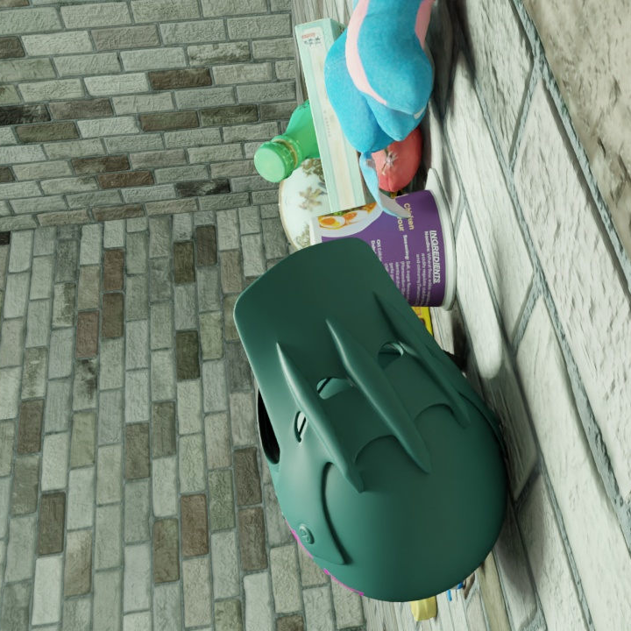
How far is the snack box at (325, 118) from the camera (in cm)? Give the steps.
Edges: (315, 20), (353, 207)
Physical size ≈ 20.3 cm
Apparent size = √((353 - 315)² + (207 - 20)²) = 191 px
Focal length ≈ 800 px
Distance = focal length × physical size / apparent size = 800 × 20.3 / 191 = 85.0 cm
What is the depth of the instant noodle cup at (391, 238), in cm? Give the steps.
Edges: (311, 238), (453, 238)
Physical size ≈ 13.6 cm
Apparent size = 453 - 311 = 142 px
Distance = focal length × physical size / apparent size = 800 × 13.6 / 142 = 76.6 cm
